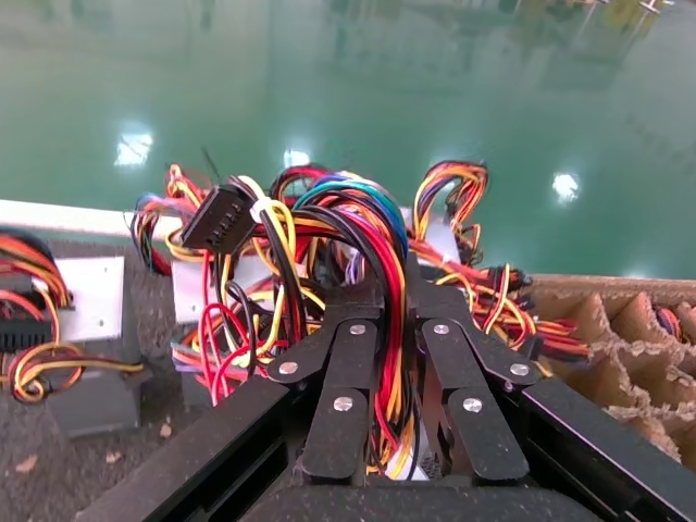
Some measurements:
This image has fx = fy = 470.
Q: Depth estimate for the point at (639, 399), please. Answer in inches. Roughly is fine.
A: 19 in
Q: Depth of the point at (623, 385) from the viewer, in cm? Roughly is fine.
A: 49 cm
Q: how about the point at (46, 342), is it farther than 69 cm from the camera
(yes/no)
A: no
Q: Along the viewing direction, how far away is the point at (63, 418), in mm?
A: 423 mm
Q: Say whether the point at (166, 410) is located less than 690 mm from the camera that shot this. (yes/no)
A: yes
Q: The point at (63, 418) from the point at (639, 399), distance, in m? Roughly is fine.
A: 0.56 m
